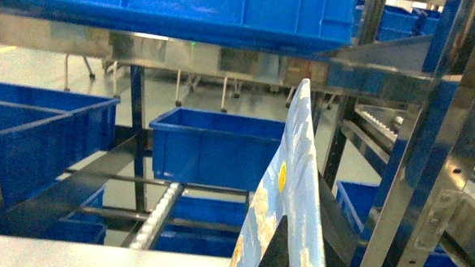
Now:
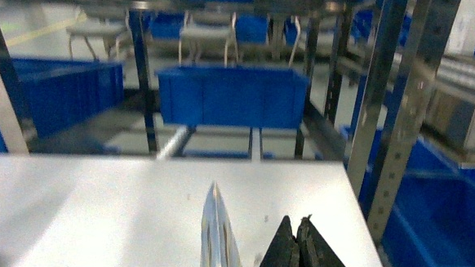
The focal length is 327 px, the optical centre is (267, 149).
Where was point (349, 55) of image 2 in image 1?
[356, 120]
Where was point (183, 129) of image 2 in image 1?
[175, 185]
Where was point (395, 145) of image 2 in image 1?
[411, 250]
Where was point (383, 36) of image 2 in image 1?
[414, 146]
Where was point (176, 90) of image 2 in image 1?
[171, 144]
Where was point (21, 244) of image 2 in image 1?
out of view
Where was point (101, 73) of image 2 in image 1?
[92, 115]
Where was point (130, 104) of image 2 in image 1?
[120, 147]
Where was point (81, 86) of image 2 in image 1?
[67, 131]
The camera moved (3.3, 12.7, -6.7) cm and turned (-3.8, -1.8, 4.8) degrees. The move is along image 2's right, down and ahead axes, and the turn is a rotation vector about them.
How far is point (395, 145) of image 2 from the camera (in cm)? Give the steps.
In image 1: (411, 250)
Lens distortion: small
Corrected for the turn = (411, 250) rotated by (3.8, 1.8, -4.8) degrees = (428, 215)
Shift in y = 215 - 145 = 70 px
Pixels from centre = 215 - 149 = 66 px
Depth = (focal length × move down - pixels from centre × move ahead) / shift = (327 × 12.7 - 66 × (-6.7)) / 70 = (4152.9 - (-442.2)) / 70 = 4595.1 / 70 = 65.6 cm
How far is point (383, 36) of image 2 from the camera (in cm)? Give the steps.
In image 1: (414, 146)
Lens distortion: small
Corrected for the turn = (414, 146) rotated by (3.8, 1.8, -4.8) degrees = (425, 111)
Shift in y = 111 - 36 = 75 px
Pixels from centre = 111 - 149 = -38 px
Depth = (focal length × move down - pixels from centre × move ahead) / shift = (327 × 12.7 - (-38) × (-6.7)) / 75 = (4152.9 - 254.6) / 75 = 3898.3 / 75 = 52.0 cm
